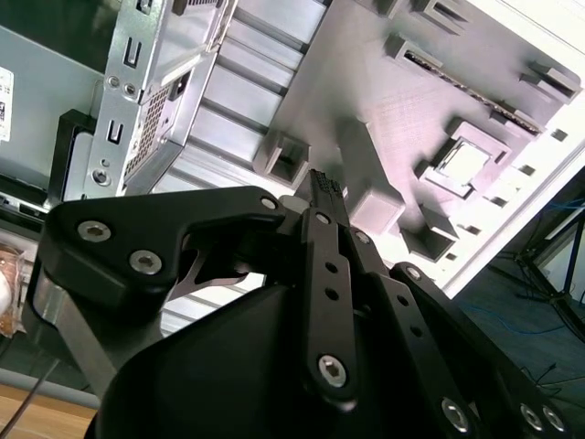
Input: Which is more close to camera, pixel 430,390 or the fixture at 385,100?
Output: Pixel 430,390.
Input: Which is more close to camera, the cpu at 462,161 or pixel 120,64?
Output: Pixel 120,64.
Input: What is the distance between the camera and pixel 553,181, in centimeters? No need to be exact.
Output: ~36 cm.
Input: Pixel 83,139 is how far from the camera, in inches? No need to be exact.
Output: ~7 in.
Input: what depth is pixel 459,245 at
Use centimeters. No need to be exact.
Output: ~40 cm.
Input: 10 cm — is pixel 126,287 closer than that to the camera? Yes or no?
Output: Yes.
